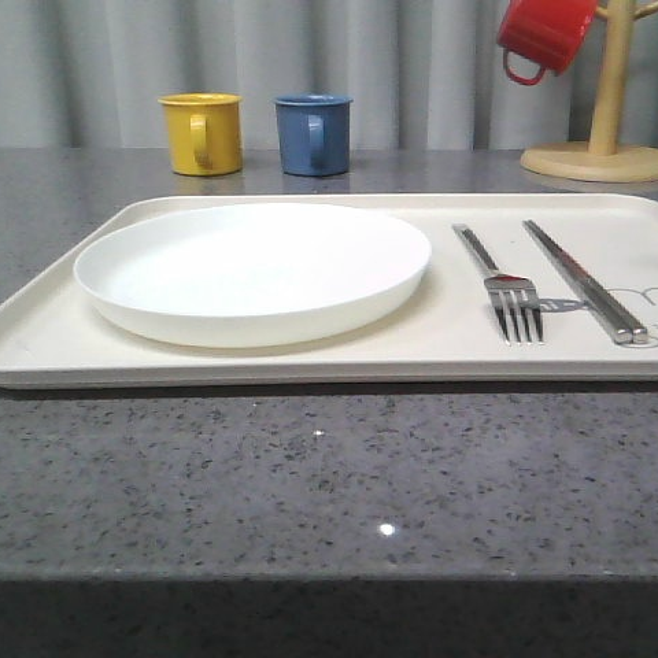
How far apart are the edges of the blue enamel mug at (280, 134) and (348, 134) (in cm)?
6.4
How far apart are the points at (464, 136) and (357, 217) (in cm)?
38.0
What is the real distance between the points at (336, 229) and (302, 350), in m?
0.159
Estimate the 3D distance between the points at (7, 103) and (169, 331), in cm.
62.8
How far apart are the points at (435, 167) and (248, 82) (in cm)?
22.7
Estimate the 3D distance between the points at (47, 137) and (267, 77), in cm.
26.5
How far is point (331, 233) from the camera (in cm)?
43.9
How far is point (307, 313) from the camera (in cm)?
28.5
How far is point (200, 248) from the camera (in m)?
0.422
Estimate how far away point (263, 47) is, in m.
0.726
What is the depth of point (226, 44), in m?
0.798
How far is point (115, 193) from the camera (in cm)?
86.6
